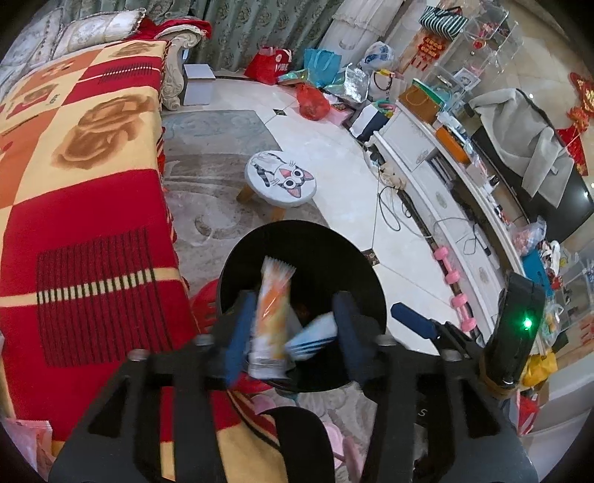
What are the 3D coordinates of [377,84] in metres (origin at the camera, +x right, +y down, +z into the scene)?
(0.659, -1.263, 1.418)

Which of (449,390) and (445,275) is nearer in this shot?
(449,390)

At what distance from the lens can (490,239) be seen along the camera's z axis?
3.388 ft

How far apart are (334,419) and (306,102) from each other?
1.822 meters

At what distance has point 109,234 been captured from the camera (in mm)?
169

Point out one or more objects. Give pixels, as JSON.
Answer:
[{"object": "wrapper", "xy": [270, 315]}]

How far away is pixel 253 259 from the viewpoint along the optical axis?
27.3 centimetres

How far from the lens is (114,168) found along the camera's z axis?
0.201 meters

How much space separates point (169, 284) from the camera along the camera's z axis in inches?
6.95

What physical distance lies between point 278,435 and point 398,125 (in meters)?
1.683

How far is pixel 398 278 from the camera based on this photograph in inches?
40.21

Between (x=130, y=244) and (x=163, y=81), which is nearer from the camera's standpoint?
(x=130, y=244)

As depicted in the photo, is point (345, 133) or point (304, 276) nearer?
point (304, 276)

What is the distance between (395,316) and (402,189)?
4.648 ft

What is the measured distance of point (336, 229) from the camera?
3.316 ft

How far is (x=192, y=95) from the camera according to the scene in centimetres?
105.0

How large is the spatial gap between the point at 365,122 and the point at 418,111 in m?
0.475

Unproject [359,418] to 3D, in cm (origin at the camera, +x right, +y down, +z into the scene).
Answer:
(22.7, 61.3, 60.5)
